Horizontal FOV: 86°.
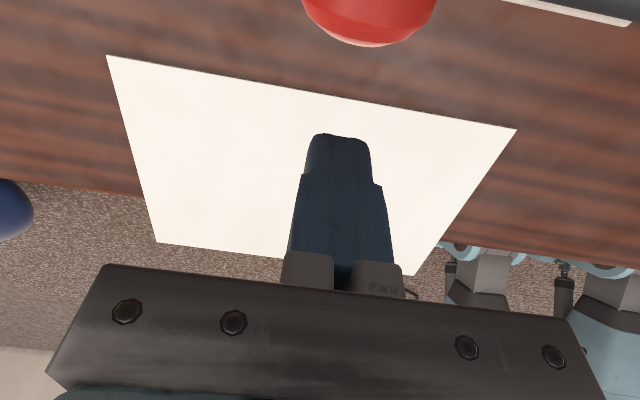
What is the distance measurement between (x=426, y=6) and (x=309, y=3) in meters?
0.034

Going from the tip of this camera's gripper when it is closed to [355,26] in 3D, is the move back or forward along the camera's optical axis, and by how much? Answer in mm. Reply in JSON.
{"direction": "back", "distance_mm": 33}

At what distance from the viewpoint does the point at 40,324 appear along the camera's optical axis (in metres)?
2.322

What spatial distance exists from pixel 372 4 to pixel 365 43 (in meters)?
0.014

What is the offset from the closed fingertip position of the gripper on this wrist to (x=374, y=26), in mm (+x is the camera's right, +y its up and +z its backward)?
(11, 39, 34)

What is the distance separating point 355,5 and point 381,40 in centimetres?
1.4

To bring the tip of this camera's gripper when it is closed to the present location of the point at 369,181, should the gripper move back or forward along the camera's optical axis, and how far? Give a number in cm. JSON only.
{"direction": "back", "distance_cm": 2.8}

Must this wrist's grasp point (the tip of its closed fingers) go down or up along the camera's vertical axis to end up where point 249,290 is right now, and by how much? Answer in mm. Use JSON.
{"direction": "down", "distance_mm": 26}

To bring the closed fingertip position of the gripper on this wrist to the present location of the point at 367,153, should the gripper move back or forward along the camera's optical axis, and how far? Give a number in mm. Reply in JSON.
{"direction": "back", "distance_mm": 18}

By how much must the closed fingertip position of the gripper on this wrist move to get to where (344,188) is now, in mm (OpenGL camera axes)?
(3, -6, 31)

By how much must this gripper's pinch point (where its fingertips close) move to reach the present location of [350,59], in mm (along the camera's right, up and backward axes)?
(15, 79, -86)

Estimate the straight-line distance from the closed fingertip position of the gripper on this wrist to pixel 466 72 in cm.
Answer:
14.5

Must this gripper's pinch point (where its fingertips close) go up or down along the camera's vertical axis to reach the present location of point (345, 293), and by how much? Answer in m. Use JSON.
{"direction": "down", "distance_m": 0.028}

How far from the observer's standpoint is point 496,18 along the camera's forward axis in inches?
7.76

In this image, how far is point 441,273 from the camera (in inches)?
66.62

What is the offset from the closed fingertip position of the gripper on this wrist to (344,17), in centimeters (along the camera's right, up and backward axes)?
(0.3, 4.2, 3.5)

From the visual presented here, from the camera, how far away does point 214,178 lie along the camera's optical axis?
29.2 cm

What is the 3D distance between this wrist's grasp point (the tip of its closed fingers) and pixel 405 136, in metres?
0.141

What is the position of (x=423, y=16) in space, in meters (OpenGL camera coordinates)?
(0.030, 0.054, -0.102)

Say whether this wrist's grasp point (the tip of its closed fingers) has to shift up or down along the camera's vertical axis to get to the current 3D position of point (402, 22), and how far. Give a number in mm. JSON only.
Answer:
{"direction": "up", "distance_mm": 41}
